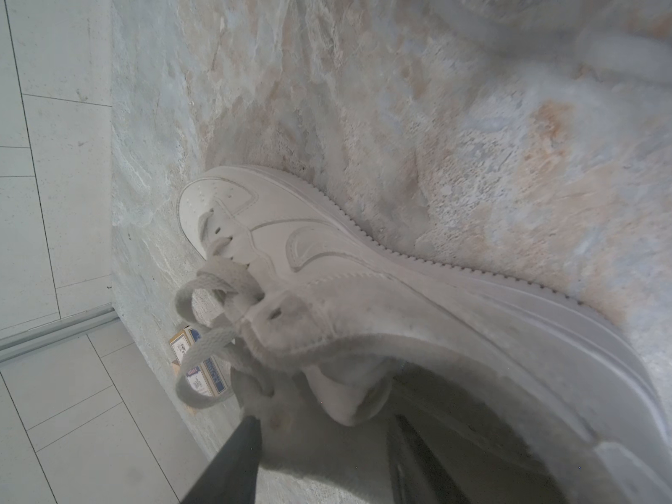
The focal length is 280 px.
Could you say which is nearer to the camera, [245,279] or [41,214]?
[245,279]

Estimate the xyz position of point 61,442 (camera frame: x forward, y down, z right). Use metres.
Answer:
(0.412, 0.279, -0.429)

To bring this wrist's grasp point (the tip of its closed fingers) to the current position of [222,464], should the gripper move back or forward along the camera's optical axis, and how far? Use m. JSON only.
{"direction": "back", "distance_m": 0.027}

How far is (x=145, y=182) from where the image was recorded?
308 millimetres

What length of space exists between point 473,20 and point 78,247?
0.584 m

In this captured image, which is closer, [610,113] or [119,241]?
[610,113]

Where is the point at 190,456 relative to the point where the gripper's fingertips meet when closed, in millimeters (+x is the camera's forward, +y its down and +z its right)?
(378, 281, -253)

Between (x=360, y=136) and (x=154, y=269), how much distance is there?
0.326 m

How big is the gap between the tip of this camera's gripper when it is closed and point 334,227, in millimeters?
81

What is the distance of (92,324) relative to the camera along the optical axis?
52.7 cm

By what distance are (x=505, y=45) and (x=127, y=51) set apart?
0.315 metres

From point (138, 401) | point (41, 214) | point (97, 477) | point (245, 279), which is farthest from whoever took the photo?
point (138, 401)

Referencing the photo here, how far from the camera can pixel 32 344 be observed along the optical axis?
46.4cm

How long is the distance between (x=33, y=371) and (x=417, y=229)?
0.659 meters

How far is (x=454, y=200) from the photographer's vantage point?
0.141 metres

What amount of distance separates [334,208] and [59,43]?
0.368 m

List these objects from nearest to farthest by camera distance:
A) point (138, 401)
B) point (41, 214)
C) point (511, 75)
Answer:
1. point (511, 75)
2. point (41, 214)
3. point (138, 401)

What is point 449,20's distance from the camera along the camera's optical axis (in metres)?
0.126

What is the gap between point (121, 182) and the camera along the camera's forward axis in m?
0.343

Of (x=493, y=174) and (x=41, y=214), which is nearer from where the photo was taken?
(x=493, y=174)

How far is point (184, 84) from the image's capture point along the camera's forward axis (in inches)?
9.13

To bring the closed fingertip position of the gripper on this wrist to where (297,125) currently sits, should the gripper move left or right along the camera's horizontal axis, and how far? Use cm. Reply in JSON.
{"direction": "left", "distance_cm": 2.2}

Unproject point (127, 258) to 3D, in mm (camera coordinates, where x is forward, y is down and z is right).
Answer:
(402, 10, -305)

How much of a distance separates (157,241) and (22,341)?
0.387 meters

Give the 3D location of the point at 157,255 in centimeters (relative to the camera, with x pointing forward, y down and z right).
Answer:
(34.1, 0.5, -22.1)

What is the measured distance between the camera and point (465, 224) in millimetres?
142

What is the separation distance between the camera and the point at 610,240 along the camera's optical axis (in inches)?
4.49
